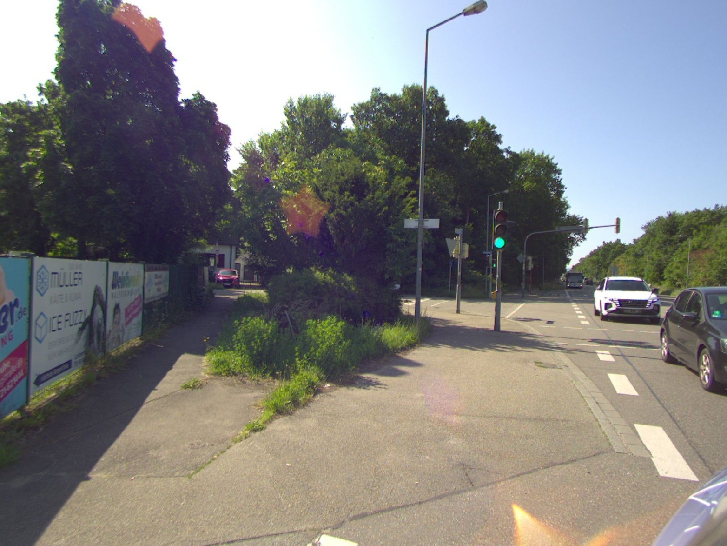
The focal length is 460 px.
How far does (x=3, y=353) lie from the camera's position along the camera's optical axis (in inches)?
154

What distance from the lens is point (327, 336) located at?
22.1 feet

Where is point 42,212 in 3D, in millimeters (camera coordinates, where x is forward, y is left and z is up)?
(13911, 10124, 1836)

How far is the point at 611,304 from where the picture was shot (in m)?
17.5

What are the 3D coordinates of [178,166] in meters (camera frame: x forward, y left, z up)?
(14.77, 6.07, 3.37)

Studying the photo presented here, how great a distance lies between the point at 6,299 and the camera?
156 inches

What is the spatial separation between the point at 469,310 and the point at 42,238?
20.5m

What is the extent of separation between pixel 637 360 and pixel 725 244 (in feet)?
228

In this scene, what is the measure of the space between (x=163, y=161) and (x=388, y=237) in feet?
24.6

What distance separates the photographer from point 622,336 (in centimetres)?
1273

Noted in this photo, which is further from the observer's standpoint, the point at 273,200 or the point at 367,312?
the point at 273,200

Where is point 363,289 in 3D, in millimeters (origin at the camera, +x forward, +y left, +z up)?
(12037, 22, -407)

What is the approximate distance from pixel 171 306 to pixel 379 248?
604cm

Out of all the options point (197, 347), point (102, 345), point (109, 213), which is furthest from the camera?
point (109, 213)

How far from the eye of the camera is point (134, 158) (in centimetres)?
1368

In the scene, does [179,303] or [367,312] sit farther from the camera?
[179,303]

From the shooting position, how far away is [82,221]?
13.7m

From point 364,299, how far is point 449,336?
2392 mm

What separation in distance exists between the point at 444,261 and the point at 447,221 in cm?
392

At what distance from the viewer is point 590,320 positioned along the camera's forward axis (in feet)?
57.5

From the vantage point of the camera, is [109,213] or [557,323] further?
[557,323]

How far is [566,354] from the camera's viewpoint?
31.9 ft

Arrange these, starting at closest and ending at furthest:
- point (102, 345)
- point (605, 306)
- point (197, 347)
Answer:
point (102, 345) < point (197, 347) < point (605, 306)
